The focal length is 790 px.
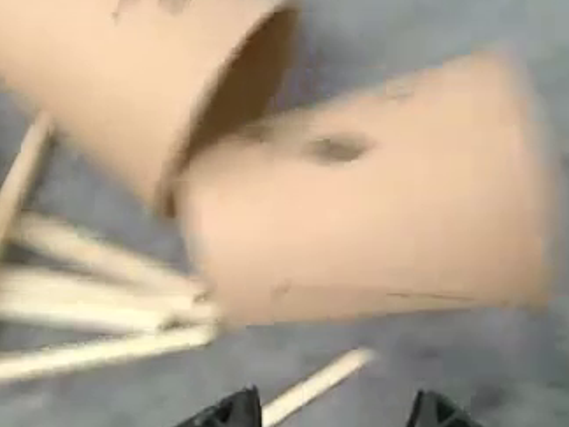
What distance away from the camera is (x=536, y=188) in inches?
7.62

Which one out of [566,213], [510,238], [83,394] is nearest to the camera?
[510,238]

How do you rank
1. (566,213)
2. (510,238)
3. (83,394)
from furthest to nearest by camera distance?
(566,213), (83,394), (510,238)

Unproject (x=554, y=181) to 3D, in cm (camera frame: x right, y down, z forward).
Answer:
(9.1, -1.1, 26.8)

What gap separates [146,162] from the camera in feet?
0.66

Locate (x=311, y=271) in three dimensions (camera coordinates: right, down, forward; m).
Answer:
(0.007, 0.014, 0.198)

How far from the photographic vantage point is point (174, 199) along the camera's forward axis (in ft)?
0.72

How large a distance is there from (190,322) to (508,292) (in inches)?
3.70

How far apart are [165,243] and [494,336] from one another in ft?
0.35

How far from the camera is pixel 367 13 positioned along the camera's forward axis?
29.2cm

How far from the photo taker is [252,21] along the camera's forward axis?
0.652 ft

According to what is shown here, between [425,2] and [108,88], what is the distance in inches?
5.59

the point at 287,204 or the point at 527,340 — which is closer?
the point at 287,204

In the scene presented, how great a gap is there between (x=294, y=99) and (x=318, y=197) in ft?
0.28

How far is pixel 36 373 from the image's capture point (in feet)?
0.75

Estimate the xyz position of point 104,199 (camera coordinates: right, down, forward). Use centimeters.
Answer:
(-5.6, -0.4, 25.2)

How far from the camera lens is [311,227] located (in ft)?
0.64

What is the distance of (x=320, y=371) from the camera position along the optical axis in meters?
0.23

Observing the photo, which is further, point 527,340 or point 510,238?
point 527,340

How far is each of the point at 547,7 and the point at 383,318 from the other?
140 mm

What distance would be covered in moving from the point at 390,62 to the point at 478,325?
0.10 metres

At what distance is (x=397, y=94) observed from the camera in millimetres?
208

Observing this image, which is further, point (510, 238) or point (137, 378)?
point (137, 378)
